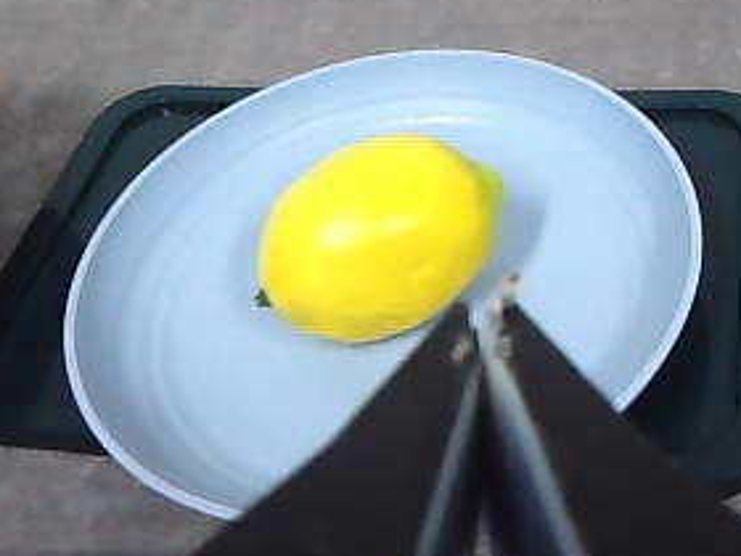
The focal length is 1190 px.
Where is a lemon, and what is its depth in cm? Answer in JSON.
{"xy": [382, 234], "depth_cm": 34.5}
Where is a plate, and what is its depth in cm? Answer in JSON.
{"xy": [210, 398], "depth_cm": 36.2}
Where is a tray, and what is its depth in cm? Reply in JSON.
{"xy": [710, 406], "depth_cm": 34.5}
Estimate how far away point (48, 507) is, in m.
0.360
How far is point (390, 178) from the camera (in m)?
0.353
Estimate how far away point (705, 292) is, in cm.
37.6
